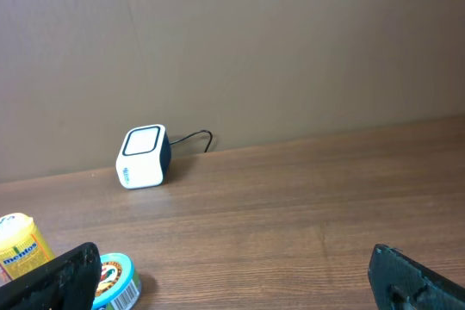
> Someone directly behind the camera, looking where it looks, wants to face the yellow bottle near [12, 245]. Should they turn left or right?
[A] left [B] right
[A] left
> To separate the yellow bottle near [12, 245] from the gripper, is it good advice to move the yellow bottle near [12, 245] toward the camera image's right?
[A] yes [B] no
[B] no
